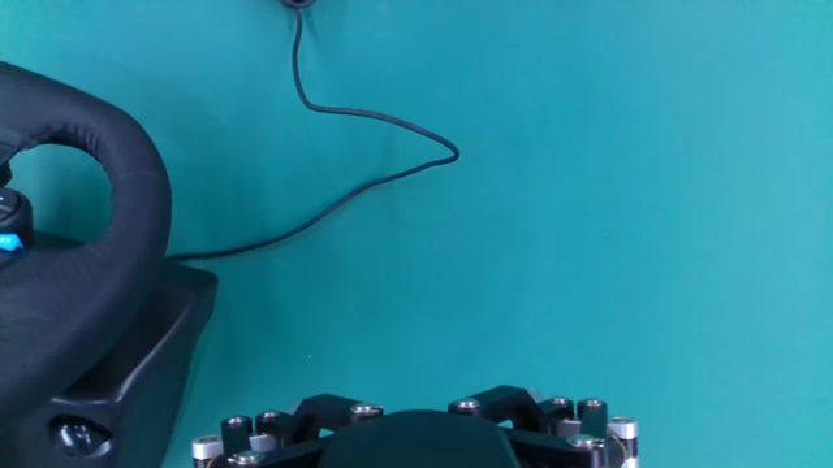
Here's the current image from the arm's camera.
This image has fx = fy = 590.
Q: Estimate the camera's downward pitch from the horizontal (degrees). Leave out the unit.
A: 89
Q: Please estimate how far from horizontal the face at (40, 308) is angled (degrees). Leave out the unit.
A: 45
